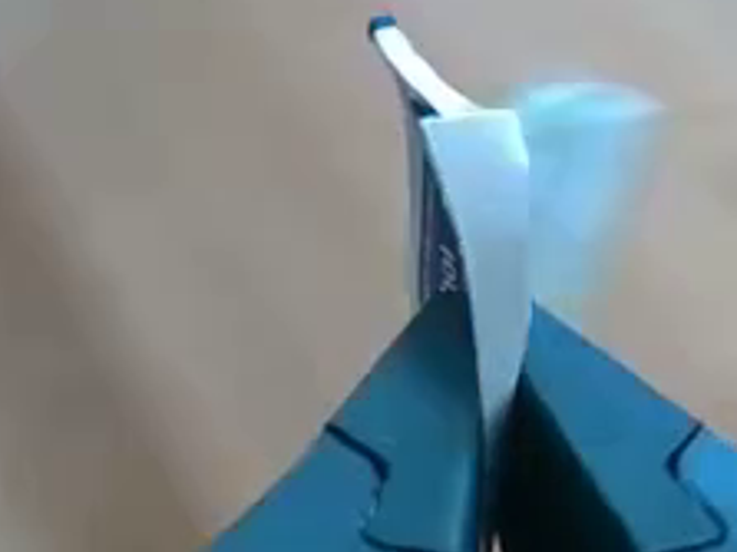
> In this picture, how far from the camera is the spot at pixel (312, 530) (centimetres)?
6.3cm
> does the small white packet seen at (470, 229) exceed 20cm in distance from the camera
no
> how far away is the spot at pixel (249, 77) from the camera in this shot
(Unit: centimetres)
31.5cm
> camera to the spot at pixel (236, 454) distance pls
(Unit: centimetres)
26.2cm
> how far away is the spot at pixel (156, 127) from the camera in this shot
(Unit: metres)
0.304m
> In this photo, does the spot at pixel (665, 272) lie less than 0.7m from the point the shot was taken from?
yes
